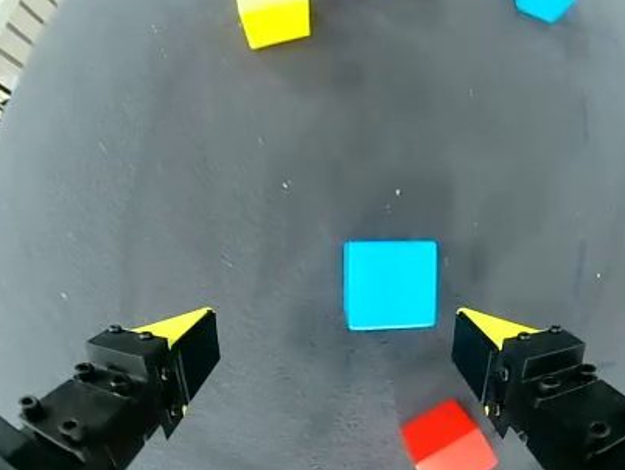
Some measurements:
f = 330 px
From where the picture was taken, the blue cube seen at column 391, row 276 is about 4.1in away.
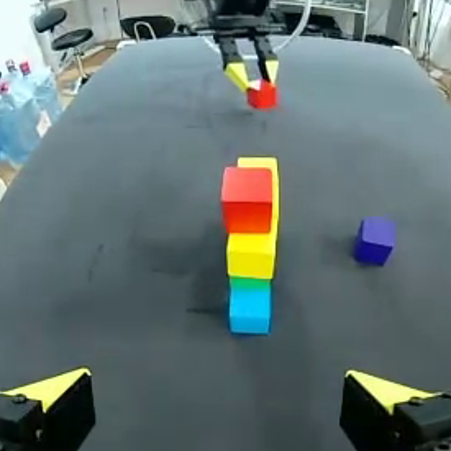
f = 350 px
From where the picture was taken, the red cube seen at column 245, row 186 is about 8.0in away.
